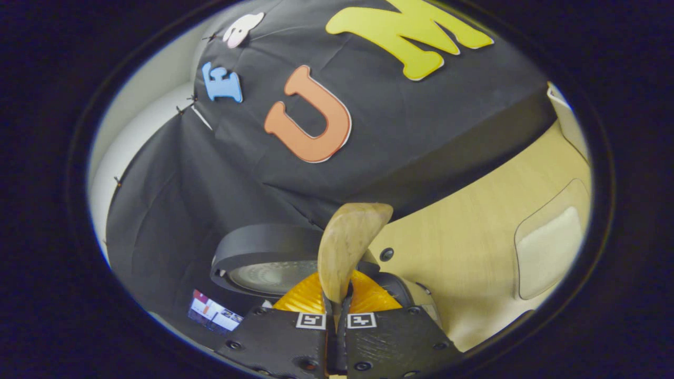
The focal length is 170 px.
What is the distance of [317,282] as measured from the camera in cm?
11.3

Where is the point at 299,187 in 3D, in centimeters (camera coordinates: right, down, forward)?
(-15.0, -9.1, 77.0)

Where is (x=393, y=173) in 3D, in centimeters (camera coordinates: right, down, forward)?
(19.1, -11.5, 52.3)

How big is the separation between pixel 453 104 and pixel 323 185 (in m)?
0.56

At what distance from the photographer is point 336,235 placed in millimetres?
89

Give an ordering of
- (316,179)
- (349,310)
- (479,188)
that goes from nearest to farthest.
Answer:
1. (349,310)
2. (479,188)
3. (316,179)

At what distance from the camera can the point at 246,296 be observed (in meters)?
0.85

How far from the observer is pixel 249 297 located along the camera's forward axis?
0.85 meters

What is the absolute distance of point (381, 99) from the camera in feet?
1.16

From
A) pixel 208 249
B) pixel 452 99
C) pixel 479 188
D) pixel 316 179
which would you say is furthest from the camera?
pixel 208 249

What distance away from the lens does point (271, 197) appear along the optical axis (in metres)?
0.88

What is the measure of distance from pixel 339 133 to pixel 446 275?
0.53 m

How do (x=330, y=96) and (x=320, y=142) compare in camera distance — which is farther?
(x=320, y=142)

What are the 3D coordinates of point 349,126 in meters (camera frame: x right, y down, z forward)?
(0.049, -0.260, 0.457)

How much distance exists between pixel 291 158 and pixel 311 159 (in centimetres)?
10.3

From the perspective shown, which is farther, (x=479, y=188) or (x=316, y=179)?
(x=316, y=179)

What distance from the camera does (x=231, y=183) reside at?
814 millimetres

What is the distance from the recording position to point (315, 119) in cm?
48.6

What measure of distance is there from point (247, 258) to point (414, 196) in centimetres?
57.6

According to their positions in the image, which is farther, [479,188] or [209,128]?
[209,128]

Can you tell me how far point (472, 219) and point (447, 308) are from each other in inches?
10.21

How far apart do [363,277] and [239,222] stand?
2.977 ft

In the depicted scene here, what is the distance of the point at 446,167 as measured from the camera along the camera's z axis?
1.395 feet
